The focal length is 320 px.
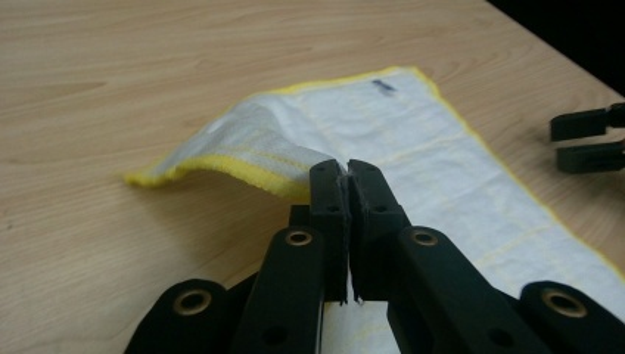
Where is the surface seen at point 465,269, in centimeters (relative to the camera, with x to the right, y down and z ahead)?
(3.0, 1.8, 6.2)

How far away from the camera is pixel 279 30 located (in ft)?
1.022

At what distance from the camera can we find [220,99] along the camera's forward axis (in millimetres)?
234

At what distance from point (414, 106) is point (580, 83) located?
0.294 m

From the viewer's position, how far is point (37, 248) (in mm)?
147

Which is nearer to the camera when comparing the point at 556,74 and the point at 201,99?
the point at 201,99

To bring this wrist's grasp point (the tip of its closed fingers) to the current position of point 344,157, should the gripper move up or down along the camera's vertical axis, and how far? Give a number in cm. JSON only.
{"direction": "up", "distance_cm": 2.2}

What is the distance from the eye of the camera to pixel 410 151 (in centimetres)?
25.1

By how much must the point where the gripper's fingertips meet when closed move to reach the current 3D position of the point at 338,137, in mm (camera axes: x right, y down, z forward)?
(10, -37, 127)

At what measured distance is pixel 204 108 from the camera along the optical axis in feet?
0.738

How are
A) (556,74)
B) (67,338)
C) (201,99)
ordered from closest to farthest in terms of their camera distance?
(67,338) < (201,99) < (556,74)

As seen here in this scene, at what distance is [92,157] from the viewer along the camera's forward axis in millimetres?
181

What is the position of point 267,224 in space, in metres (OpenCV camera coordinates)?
(-0.026, 0.027, 0.183)

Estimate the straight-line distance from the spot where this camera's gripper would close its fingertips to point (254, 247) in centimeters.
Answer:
7.8

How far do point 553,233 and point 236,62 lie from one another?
27.8 centimetres

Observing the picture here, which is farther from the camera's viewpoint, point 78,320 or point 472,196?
point 472,196

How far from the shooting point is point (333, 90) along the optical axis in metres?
0.274

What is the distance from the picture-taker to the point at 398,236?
74 millimetres

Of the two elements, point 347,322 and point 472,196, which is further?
point 472,196

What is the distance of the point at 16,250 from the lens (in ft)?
0.475

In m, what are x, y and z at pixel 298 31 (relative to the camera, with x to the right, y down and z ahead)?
(-0.014, -0.145, 0.319)

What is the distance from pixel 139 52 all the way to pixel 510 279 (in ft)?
1.008

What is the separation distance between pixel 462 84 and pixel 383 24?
0.388 feet

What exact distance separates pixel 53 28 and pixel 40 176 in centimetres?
13.8

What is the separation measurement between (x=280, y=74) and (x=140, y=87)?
10.7 centimetres

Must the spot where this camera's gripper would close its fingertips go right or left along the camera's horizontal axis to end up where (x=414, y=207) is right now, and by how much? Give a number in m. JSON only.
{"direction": "right", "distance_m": 0.060}

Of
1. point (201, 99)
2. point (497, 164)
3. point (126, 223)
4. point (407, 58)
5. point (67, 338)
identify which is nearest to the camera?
point (67, 338)
